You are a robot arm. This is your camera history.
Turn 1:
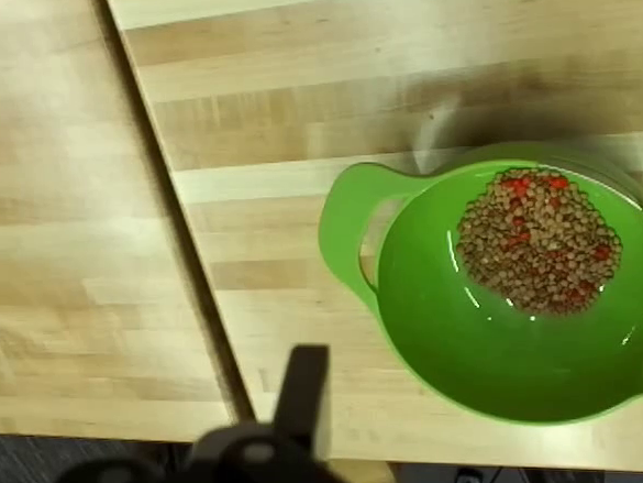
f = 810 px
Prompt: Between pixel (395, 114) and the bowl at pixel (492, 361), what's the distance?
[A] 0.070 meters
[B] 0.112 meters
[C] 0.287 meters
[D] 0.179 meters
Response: D

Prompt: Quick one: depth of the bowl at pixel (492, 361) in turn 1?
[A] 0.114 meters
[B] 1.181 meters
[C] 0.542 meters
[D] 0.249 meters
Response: C

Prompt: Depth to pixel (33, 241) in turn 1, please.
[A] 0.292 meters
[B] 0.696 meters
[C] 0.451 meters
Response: B

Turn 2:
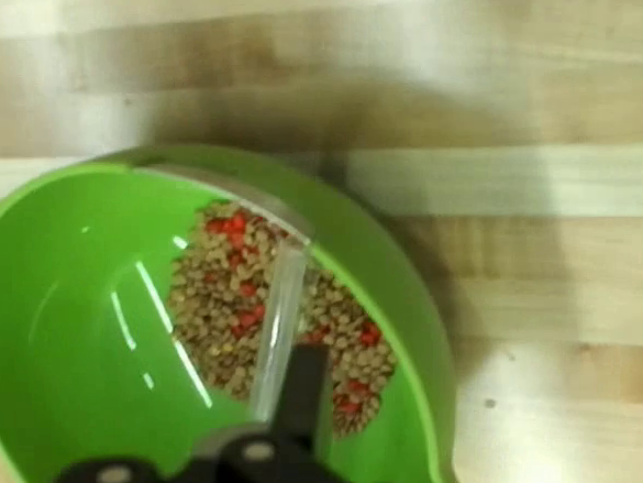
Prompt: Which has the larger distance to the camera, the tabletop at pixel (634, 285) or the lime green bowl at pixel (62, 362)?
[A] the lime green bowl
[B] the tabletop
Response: A

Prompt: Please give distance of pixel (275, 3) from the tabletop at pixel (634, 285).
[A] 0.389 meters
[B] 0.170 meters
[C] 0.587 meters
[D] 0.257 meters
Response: B

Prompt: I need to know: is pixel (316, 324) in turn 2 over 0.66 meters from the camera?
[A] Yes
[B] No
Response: B

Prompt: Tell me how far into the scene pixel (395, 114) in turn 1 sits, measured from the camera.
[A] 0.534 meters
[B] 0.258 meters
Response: A

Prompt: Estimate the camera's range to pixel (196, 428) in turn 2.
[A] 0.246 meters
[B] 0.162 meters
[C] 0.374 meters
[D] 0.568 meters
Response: C

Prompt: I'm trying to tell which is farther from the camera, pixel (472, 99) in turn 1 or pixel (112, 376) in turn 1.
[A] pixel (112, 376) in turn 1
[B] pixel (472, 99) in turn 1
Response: A

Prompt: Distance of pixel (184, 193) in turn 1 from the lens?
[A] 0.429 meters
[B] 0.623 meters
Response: B

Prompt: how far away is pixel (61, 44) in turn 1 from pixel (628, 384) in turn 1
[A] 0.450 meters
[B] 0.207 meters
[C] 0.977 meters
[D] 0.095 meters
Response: A

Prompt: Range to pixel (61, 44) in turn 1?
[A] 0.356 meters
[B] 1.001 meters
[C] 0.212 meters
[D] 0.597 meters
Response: D

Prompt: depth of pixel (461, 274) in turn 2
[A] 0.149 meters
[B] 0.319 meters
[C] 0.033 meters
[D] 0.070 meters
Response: B

